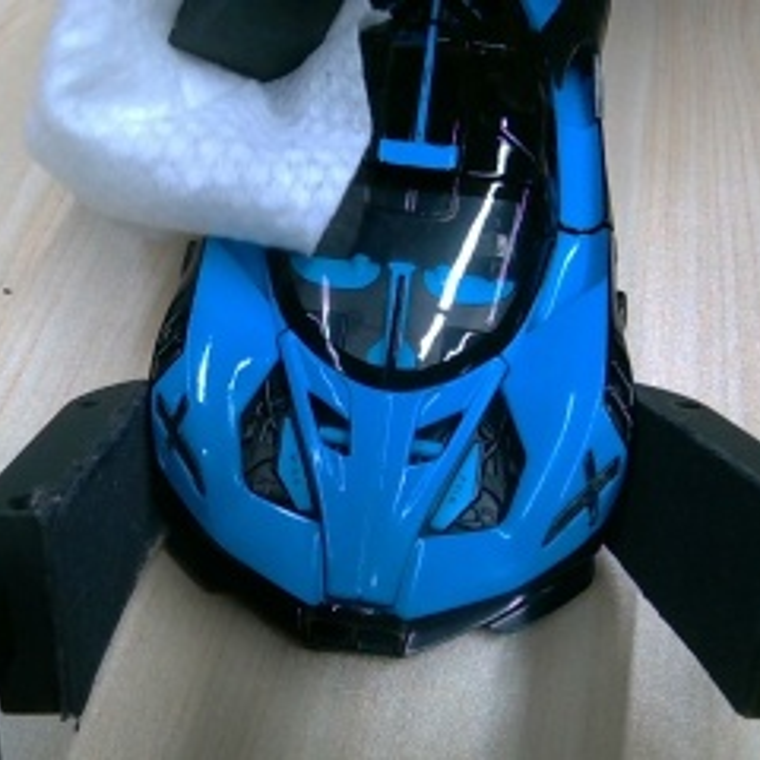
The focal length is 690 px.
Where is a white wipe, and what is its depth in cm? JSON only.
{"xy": [191, 150], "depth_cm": 9.2}
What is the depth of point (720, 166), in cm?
14.4
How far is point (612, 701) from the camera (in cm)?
9.7
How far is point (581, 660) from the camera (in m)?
0.100
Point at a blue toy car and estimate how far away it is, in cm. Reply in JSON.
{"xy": [394, 384], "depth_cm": 8.5}
